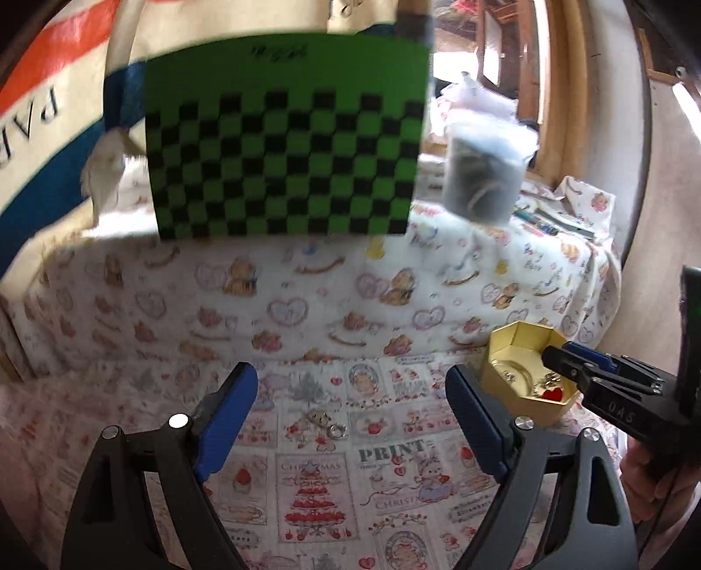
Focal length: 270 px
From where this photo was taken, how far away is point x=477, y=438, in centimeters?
Roughly 7.2 cm.
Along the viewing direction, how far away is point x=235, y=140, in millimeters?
Roughly 125 mm.
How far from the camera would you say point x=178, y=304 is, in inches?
Roughly 7.9 in.
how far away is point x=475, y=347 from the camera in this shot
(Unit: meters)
Roughly 0.292 m.
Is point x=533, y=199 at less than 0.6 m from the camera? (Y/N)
Y.
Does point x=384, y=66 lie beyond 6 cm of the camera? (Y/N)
Y.
